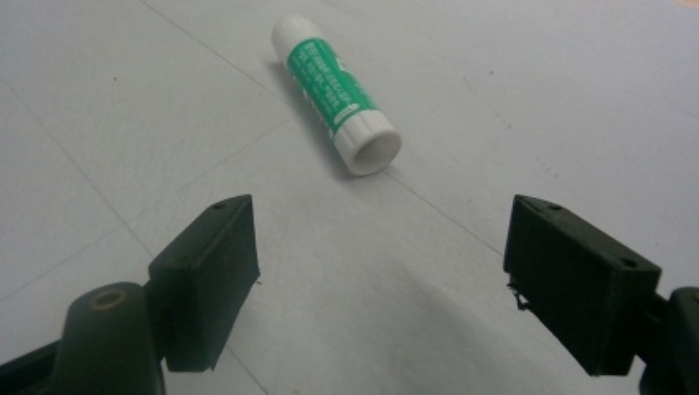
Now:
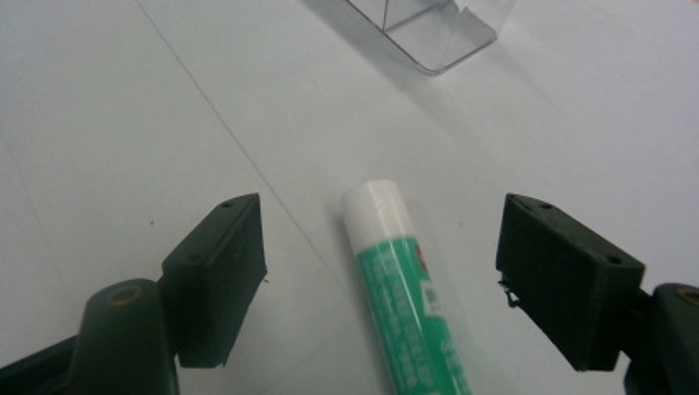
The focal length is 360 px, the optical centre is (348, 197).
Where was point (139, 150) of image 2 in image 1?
[99, 41]
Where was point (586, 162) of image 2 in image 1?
[453, 26]
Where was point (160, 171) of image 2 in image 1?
[120, 52]
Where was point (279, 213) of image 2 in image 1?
[224, 66]
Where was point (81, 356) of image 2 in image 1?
on the gripper
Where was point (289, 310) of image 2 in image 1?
[240, 116]
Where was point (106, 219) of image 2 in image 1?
[74, 81]
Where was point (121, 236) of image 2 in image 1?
[89, 89]
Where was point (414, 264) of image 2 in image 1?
[328, 49]
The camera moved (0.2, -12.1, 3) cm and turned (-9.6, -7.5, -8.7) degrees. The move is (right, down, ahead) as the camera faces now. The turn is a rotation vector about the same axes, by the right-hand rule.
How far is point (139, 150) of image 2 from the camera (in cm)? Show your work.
In image 1: (99, 41)
Lens distortion: small
With the camera's turn undone = (99, 41) rotated by (9.6, 7.5, 8.7) degrees = (174, -56)
Shift in y = -56 − 150 = -206 px
Pixels from centre = -56 − 197 = -253 px
Depth = (focal length × move down − pixels from centre × move ahead) / shift = (360 × (-12.1) − (-253) × 3) / (-206) = (-4356 − (-759)) / (-206) = -3597 / (-206) = 17.5 cm
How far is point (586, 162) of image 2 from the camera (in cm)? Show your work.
In image 1: (453, 26)
Lens distortion: small
With the camera's turn undone = (453, 26) rotated by (9.6, 7.5, 8.7) degrees = (555, -42)
Shift in y = -42 − 162 = -204 px
Pixels from centre = -42 − 197 = -239 px
Depth = (focal length × move down − pixels from centre × move ahead) / shift = (360 × (-12.1) − (-239) × 3) / (-204) = (-4356 − (-717)) / (-204) = -3639 / (-204) = 17.8 cm
